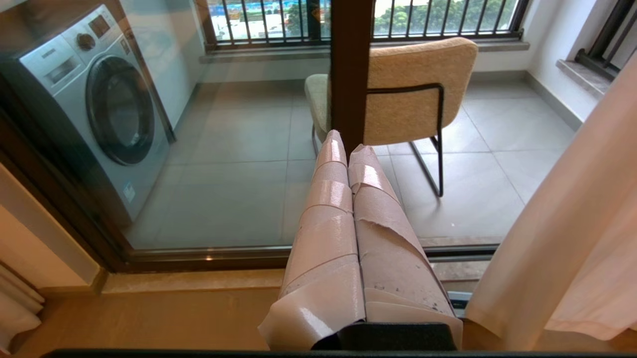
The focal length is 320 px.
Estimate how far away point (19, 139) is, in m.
0.854
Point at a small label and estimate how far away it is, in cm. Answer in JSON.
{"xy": [129, 192], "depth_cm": 107.0}
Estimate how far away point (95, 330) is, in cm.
121.0
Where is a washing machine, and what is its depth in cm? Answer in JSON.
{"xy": [76, 80], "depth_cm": 78.6}
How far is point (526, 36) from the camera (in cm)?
224.4
